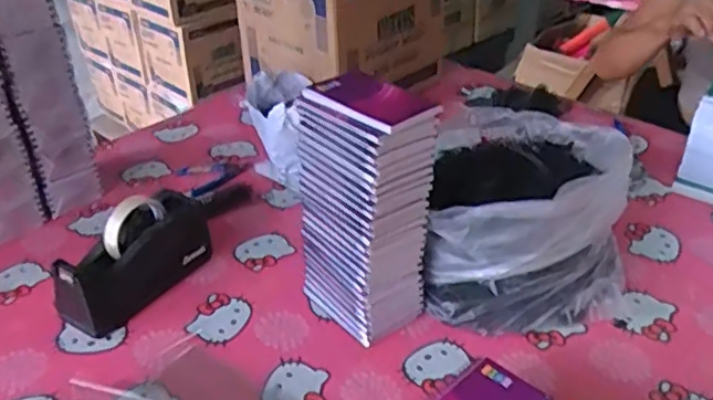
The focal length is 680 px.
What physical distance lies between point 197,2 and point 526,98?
154.2 centimetres

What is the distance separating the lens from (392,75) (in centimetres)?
139.4

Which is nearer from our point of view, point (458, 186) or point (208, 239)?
point (458, 186)

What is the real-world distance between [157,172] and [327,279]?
50.4 cm

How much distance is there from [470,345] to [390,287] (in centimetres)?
12.0

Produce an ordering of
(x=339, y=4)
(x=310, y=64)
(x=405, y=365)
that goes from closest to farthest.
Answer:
1. (x=405, y=365)
2. (x=339, y=4)
3. (x=310, y=64)

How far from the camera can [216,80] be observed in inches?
103.52

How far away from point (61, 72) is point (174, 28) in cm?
164.2

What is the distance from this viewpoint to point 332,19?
118.5 cm

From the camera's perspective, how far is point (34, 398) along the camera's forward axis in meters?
0.750

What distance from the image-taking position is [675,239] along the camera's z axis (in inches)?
38.63

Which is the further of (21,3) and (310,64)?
(310,64)

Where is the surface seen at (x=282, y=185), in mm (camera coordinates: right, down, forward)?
(-123, -25, 1123)

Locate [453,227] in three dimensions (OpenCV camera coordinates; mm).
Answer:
(112, 31, 780)

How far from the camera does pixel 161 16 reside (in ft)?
8.902

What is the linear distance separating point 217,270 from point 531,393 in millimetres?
467

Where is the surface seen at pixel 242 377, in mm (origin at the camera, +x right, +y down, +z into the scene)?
(-129, 201, 766)

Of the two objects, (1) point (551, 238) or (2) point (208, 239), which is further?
(2) point (208, 239)

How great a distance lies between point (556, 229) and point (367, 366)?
272mm

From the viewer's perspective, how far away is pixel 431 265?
32.63 inches

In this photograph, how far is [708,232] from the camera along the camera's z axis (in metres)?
0.996

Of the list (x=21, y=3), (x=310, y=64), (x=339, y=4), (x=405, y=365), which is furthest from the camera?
(x=310, y=64)

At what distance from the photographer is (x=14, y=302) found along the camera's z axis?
35.20 inches
